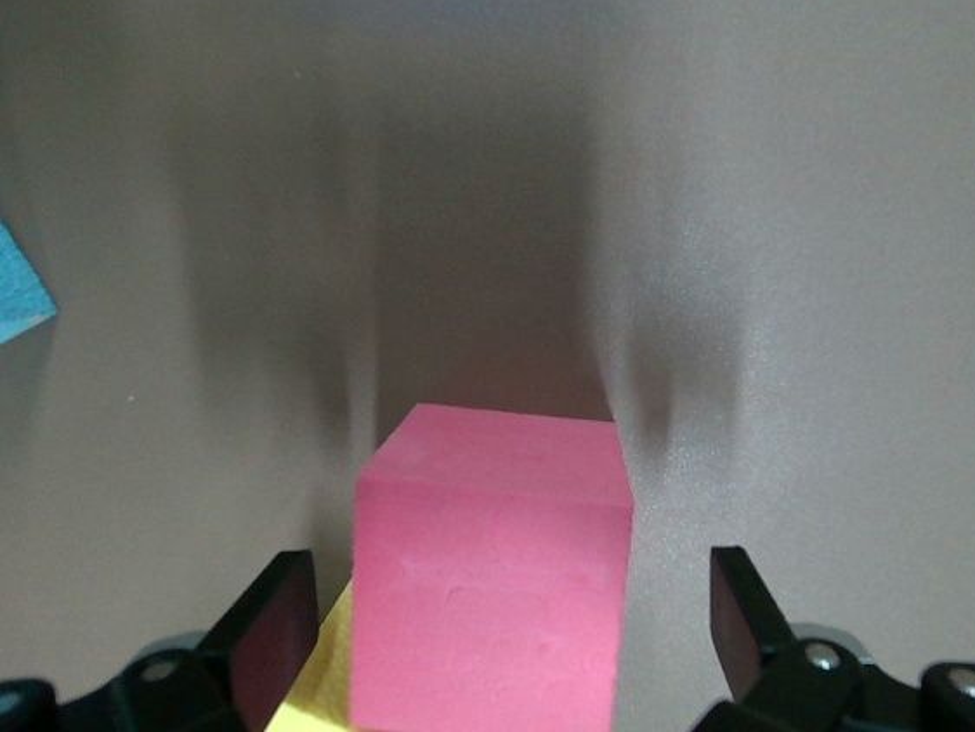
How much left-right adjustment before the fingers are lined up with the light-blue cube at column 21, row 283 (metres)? Left 0.143 m.
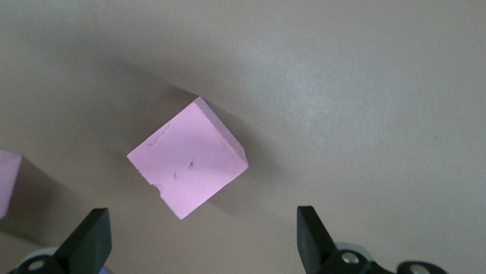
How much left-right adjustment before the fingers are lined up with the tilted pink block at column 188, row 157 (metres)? Left 0.014 m.
